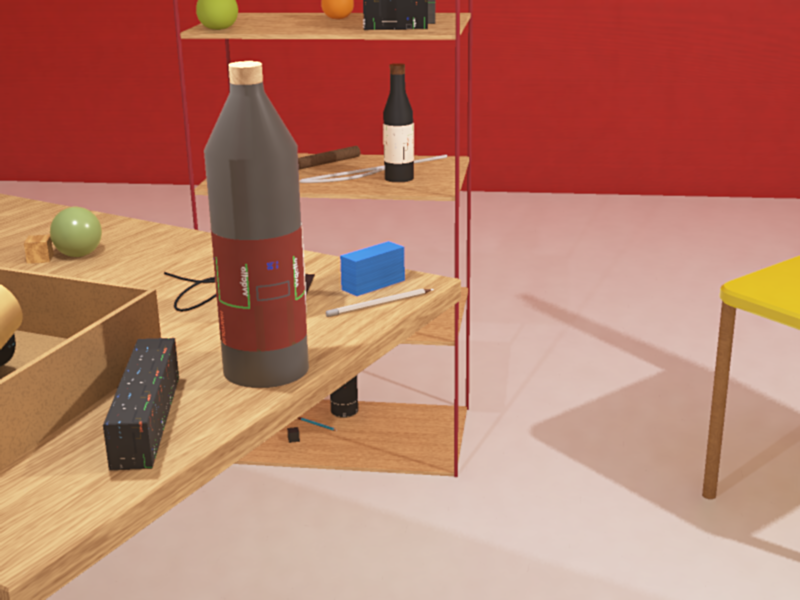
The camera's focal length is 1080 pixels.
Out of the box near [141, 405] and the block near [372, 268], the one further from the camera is the block.
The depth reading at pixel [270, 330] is 1.05 meters.
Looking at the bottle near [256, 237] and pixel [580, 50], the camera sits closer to the bottle near [256, 237].
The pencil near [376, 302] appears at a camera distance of 1.27 meters.
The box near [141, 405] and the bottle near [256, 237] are 0.19 meters apart.
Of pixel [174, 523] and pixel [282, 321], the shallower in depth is pixel [282, 321].
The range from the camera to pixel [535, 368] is 2.80 meters.
